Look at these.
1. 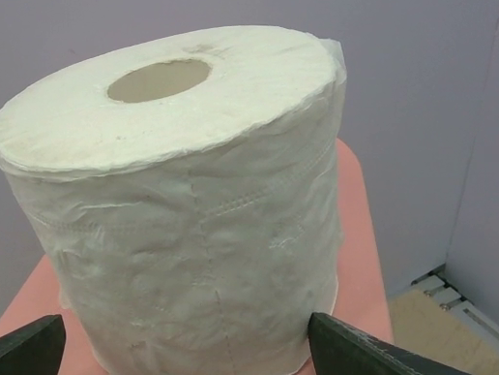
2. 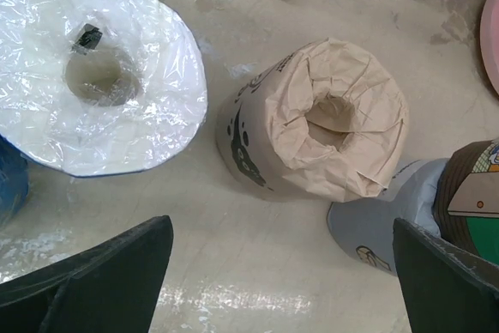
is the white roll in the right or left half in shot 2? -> left
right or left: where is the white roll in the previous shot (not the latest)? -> left
